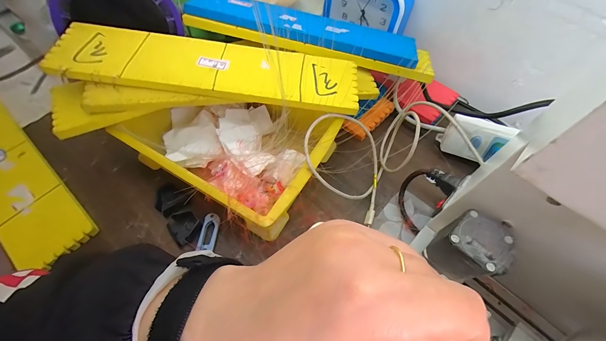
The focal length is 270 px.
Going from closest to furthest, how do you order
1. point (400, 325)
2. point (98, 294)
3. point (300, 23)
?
point (400, 325)
point (98, 294)
point (300, 23)

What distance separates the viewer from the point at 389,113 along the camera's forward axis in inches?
16.47

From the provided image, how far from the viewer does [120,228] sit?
338 mm

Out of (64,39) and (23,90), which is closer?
(64,39)

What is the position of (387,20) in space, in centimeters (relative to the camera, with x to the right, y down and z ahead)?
(13.2, -23.5, 42.2)

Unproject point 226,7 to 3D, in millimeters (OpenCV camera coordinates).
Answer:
(-111, -237, 390)

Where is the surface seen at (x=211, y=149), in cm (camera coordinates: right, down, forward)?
(-11.7, -2.7, 34.5)

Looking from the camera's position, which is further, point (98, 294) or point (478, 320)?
point (98, 294)

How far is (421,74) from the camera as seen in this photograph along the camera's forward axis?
366mm

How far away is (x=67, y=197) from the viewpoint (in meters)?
0.366

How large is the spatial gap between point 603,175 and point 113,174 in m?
0.481

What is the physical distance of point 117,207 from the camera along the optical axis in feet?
1.142

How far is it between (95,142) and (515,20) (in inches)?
23.70

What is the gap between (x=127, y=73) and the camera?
12.01 inches

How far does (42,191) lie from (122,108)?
0.175 meters

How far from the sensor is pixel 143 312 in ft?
0.482

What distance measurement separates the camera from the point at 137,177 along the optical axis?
37.6 centimetres

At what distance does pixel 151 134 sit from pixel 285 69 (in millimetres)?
209

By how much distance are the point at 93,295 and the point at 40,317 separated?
40mm

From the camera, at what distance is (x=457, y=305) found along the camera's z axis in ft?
0.329

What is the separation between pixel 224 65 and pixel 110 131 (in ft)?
0.517

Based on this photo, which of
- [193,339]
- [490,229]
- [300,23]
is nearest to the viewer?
[193,339]

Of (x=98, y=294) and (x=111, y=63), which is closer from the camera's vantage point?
(x=98, y=294)
